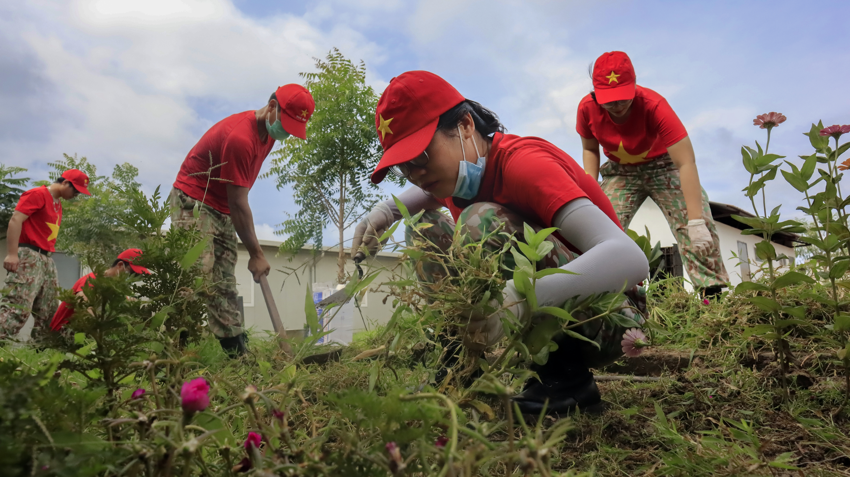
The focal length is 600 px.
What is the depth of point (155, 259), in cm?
81.4
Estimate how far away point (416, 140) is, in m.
1.365
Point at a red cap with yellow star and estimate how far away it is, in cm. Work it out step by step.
Location: (411, 116)
Edges: (371, 180), (435, 75)
Apparent size = √((435 − 371)² + (180 − 75)²) = 123 px
True size ≈ 28.7 cm
Depth = focal length × true size / apparent size = 600 × 28.7 / 123 = 140.0 cm
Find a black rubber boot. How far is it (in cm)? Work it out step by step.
Location: (562, 383)
Edges: (523, 413), (587, 350)
Apparent size = √((587 − 523)² + (413 − 350)²) = 90 px
True size ≈ 20.7 cm
Depth = focal length × true size / apparent size = 600 × 20.7 / 90 = 138.0 cm
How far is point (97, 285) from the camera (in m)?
0.670
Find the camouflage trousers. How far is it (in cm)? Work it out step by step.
Location: (558, 257)
Edges: (427, 211), (620, 337)
Apparent size = √((620 − 427)² + (337 − 211)²) = 230 px
True size ≈ 51.6 cm
Depth = focal length × true size / apparent size = 600 × 51.6 / 230 = 134.6 cm
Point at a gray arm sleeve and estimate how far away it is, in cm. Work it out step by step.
Location: (595, 258)
Edges: (558, 305), (614, 224)
Apparent size = √((614 − 558)² + (305 − 224)²) = 98 px
True size ≈ 18.5 cm
Depth = focal length × true size / apparent size = 600 × 18.5 / 98 = 113.3 cm
